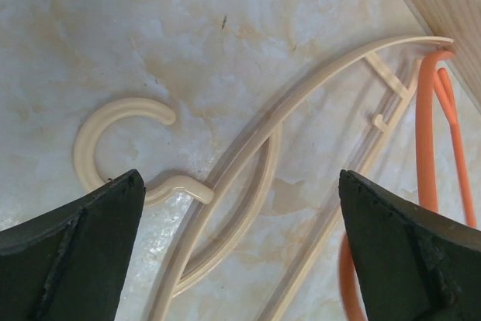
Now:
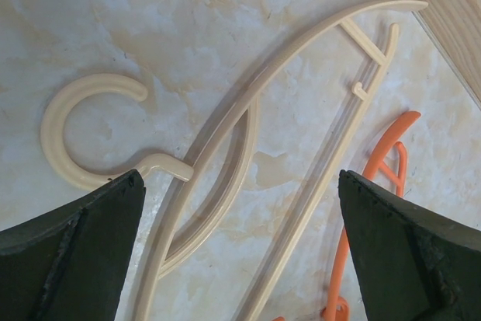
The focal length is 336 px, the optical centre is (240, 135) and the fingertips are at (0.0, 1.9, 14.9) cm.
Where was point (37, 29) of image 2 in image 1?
[78, 54]
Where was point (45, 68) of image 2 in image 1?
[82, 90]
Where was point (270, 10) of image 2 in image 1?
[296, 42]
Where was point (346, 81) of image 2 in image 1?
[367, 112]
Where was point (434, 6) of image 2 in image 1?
[459, 44]
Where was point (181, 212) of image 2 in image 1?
[199, 233]
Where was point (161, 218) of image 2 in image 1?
[179, 238]
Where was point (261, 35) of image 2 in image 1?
[286, 66]
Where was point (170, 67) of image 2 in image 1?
[197, 93]
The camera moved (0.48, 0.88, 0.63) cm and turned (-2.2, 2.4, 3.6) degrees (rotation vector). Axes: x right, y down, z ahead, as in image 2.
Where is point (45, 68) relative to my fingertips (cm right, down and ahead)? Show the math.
In image 1: (82, 90)
Lens distortion: small, but the parallax is too slight for a reliable depth
Depth by eye ≈ 16.8 cm
Right of the camera ≈ -9.9 cm
Down from the camera ≈ -3.4 cm
From the fingertips = (right, down, depth) − fingertips = (-9.9, -3.4, 16.8) − (0.0, 1.9, 14.9) = (-9.9, -5.3, 1.9) cm
Between the fingers? no
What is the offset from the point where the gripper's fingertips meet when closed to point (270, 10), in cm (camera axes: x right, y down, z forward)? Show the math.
In image 1: (296, 42)
Lens distortion: small
With the camera's turn undone = (296, 42) rotated by (2.2, -2.4, -3.6) degrees = (276, 26)
Parallax in y = 26 − 10 = 16 px
Pixels from centre = 26 − 135 = -109 px
Depth = (focal length × move down − pixels from centre × move ahead) / parallax = (336 × 0.88 − (-109) × 0.63) / 16 = (295.68 − (-68.67)) / 16 = 364.35 / 16 = 22.8 cm
Right of the camera = (x − centre x) × depth / focal length = (270 − 240) × 22.8 / 336 = 2.0 cm
Down from the camera = (y − centre y) × depth / focal length = (10 − 135) × 22.8 / 336 = -8.5 cm
From the fingertips = (right, down, depth) − fingertips = (2.0, -8.5, 22.8) − (0.0, 1.9, 14.9) = (2.0, -10.4, 7.9) cm
Between the fingers? no
